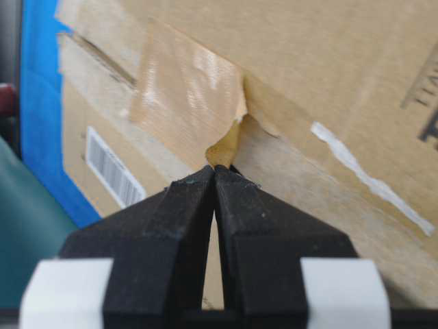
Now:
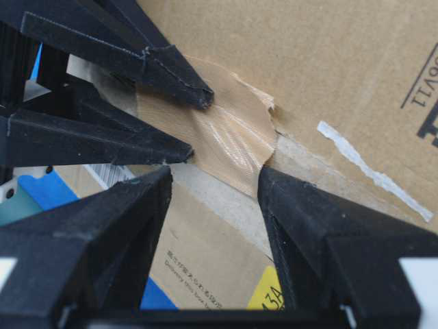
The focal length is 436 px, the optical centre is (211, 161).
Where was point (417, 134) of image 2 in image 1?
[419, 137]
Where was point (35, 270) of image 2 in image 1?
on the gripper
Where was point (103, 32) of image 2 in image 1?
moved
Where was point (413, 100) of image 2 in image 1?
[415, 99]
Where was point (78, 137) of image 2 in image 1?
moved
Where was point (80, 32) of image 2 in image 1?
moved
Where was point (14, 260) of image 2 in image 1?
on the gripper
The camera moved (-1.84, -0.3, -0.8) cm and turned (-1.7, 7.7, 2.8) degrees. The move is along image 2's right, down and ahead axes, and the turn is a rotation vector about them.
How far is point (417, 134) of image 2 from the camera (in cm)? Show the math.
Same point in image 1: (419, 137)
Lens distortion: small
Corrected for the turn = (419, 137) rotated by (1.7, -7.7, -2.8) degrees = (350, 117)
Shift in x = 350 - 417 = -67 px
Pixels from centre = 350 - 211 = 139 px
Depth = (focal length * move right - pixels from centre * move ahead) / shift = (436 * (-1.84) - 139 * (-0.8)) / (-67) = (-802.24 - (-111.2)) / (-67) = -691.04 / (-67) = 10.3 cm
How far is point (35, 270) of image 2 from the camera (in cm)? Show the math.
Same point in image 1: it moves with the camera, so can't triangulate
Estimated depth ≈ 6.4 cm
